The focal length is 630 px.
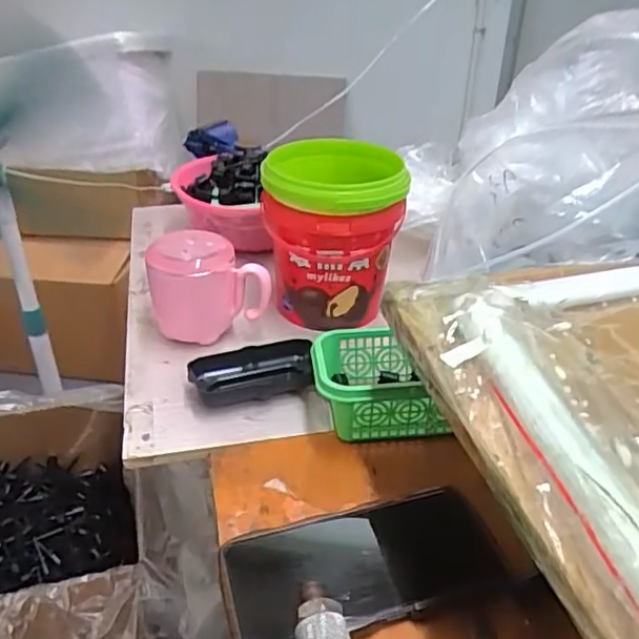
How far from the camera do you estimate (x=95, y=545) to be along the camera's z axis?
853mm

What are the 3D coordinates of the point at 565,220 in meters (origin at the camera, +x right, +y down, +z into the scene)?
(0.175, -0.071, 0.447)

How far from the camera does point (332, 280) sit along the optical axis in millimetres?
583

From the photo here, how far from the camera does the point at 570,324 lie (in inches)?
14.55

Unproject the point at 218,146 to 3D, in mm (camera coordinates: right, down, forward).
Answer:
(-149, -254, 922)

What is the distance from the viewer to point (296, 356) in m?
0.562

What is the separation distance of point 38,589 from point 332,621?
505mm

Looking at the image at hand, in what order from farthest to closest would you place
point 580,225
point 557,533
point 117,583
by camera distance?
point 117,583 > point 580,225 > point 557,533

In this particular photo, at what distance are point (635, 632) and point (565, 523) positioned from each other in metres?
0.046

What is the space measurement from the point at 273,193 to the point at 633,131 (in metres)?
0.321

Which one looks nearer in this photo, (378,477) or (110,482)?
(378,477)

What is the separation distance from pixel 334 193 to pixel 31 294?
0.817m

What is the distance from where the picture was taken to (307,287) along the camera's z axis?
0.593 metres

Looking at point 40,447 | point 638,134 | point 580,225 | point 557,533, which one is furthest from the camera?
point 40,447

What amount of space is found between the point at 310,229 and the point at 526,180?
0.248 meters

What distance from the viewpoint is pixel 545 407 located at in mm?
302

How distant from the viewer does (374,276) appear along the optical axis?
60.0 centimetres

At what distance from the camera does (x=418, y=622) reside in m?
0.362

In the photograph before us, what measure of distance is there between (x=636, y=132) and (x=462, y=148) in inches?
8.83

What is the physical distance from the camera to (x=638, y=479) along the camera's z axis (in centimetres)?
26.9

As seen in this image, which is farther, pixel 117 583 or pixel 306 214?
pixel 117 583

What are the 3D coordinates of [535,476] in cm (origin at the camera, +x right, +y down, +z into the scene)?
(9.4, 6.8, 27.3)

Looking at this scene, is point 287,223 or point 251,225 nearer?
point 287,223
